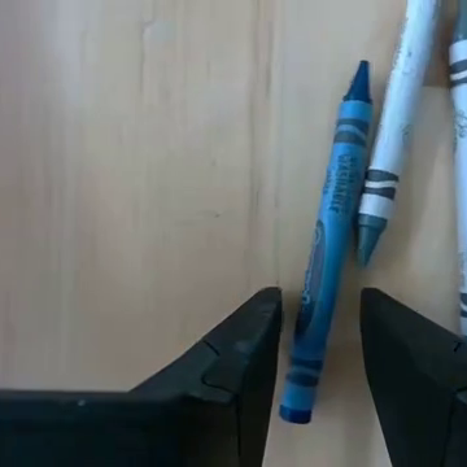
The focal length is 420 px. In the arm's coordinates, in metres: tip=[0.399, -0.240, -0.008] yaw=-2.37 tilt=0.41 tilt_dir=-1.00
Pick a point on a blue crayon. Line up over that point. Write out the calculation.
Blue crayon: at (347, 167)
Going straight down, the gripper lands at: (323, 310)
Gap right in the image: about 0.004 m
Gap up in the image: about 0.035 m
Image right, in the arm's axes = (cos(yaw), sin(yaw)) = (cos(-2.37), sin(-2.37)) = (-0.717, -0.697)
Image up, in the arm's axes = (-sin(yaw), cos(yaw)) = (0.697, -0.717)
Move = gap right * image right + gap up * image up = 0.004 * (-0.717, -0.697) + 0.035 * (0.697, -0.717) = (0.022, -0.028) m
Goal = tip + move = (0.399, -0.240) + (0.022, -0.028) = (0.421, -0.268) m
Length of the move = sqrt(0.022^2 + (-0.028)^2) = 0.036 m
Lined up to begin with (within 0.02 m)? 0.036 >= 0.02, so no
